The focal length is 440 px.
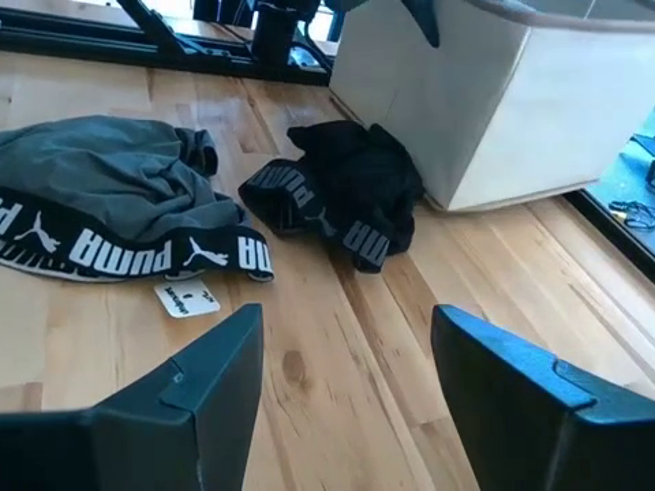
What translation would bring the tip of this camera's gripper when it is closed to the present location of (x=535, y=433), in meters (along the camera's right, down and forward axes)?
(0.024, 0.009, -0.042)

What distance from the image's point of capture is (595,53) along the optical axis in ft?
1.361

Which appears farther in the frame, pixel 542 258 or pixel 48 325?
pixel 542 258

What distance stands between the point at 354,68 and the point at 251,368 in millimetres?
566

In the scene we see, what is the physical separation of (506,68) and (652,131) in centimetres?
408.7

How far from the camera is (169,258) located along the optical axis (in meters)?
0.319

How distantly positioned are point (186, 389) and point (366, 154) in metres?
0.429

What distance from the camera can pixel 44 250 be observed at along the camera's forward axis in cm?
29.9

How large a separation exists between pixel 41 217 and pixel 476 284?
379mm

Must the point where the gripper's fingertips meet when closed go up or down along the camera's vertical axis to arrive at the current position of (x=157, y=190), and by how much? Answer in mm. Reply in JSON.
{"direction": "up", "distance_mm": 64}

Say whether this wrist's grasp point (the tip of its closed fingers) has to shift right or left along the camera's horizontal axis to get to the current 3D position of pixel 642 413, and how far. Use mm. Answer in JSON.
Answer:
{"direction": "right", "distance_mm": 34}

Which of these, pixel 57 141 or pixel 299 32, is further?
pixel 299 32

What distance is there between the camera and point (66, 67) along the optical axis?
0.508m

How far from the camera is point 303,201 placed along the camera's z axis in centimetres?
38.4

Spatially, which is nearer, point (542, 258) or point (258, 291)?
point (258, 291)

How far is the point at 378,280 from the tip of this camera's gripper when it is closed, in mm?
296

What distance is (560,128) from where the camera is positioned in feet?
1.568

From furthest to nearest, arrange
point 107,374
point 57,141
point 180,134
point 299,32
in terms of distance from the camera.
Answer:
point 299,32, point 180,134, point 57,141, point 107,374

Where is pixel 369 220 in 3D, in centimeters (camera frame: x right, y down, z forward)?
(3.9, -2.3, 41.4)

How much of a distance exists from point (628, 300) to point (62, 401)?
0.548 m

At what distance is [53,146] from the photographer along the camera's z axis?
0.337 meters

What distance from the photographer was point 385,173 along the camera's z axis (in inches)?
17.77

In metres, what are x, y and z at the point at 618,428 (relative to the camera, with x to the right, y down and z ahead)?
(0.034, 0.021, 0.052)

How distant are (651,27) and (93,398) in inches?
22.12

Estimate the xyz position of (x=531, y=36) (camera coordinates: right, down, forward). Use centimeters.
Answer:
(16.6, -17.1, 36.4)

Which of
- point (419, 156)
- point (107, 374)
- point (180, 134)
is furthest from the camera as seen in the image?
point (419, 156)

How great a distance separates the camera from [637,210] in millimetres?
2843
